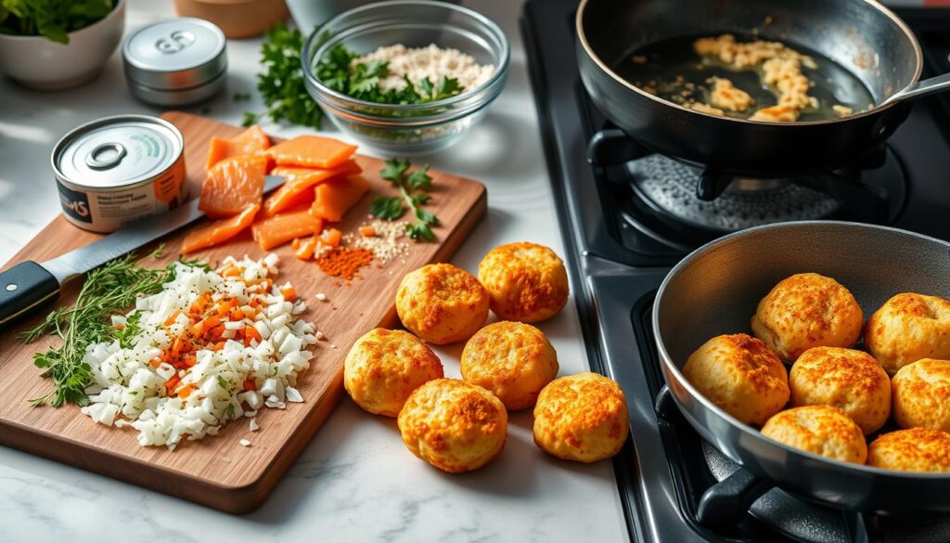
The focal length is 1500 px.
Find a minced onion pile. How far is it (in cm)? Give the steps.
Location: (203, 355)
Opposite edges: (85, 414), (302, 302)
Apparent size = sqrt((302 - 85)^2 + (414 - 302)^2) = 244 px
Physical size: about 14.3 cm
Distance from the camera = focal length * physical size / apparent size = 1500 * 14.3 / 244 = 87.9 cm
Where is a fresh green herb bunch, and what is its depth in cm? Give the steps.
Location: (94, 322)
Opposite edges: (32, 402), (157, 248)
Apparent size = sqrt((157 - 32)^2 + (402 - 248)^2) = 198 px
Physical size: about 12.0 cm
Distance from the camera = focal length * physical size / apparent size = 1500 * 12.0 / 198 = 90.9 cm
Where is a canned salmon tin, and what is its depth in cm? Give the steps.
Location: (119, 171)
Opposite edges: (59, 188), (182, 153)
Apparent size = sqrt((182 - 59)^2 + (188 - 153)^2) = 128 px
Physical size: about 8.4 cm
Distance from the camera = focal length * physical size / apparent size = 1500 * 8.4 / 128 = 98.4 cm
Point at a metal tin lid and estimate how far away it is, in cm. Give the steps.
Location: (117, 151)
Opposite edges: (52, 162), (183, 140)
Apparent size = sqrt((183 - 52)^2 + (162 - 140)^2) = 133 px
Physical size: about 8.7 cm
Distance from the camera = focal length * physical size / apparent size = 1500 * 8.7 / 133 = 98.1 cm
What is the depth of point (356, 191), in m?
1.021
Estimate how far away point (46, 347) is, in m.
0.901
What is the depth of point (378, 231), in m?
0.998
